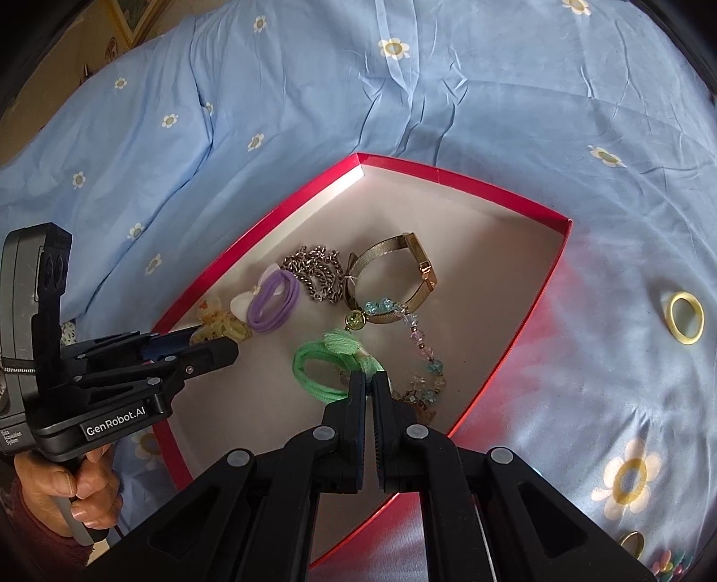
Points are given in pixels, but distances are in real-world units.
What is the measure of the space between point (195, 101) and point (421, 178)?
727mm

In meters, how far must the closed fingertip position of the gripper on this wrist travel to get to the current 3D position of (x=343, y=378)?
0.02

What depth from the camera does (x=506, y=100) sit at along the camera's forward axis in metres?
0.25

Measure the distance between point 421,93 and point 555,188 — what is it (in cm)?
26.1

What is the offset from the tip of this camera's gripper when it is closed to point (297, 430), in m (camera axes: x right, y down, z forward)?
(-0.038, 0.032, 0.011)

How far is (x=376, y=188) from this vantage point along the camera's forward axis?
9.65 inches

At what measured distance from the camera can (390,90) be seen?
318 millimetres

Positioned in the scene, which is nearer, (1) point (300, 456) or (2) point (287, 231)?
(1) point (300, 456)

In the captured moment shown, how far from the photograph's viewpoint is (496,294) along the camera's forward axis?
15.3cm

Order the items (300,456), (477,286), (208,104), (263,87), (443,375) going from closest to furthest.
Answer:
(300,456) → (443,375) → (477,286) → (263,87) → (208,104)

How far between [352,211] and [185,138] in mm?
639

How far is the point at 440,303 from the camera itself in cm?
16.2

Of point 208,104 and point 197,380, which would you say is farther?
point 208,104

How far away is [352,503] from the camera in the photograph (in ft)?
0.36

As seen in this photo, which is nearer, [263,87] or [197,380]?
[197,380]

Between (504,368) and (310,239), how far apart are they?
181 mm

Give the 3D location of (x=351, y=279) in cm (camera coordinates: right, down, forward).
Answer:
(-0.8, -1.8, 18.2)

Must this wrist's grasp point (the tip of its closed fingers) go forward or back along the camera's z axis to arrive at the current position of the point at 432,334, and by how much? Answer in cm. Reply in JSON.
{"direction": "forward", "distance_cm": 2.3}

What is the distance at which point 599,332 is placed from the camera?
0.12 m

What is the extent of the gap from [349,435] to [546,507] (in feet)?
0.21

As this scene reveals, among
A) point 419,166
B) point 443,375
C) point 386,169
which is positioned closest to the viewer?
point 443,375

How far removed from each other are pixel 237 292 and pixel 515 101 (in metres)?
0.40

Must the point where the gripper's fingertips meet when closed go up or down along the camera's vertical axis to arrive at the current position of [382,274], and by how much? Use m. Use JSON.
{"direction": "up", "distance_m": 0.059}

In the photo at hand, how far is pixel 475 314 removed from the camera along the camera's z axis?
5.94 inches

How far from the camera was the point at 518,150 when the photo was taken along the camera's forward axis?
21.5cm

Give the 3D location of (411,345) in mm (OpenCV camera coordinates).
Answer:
(26, 21, 151)

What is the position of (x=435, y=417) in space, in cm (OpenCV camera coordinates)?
(3.5, 5.4, 12.6)
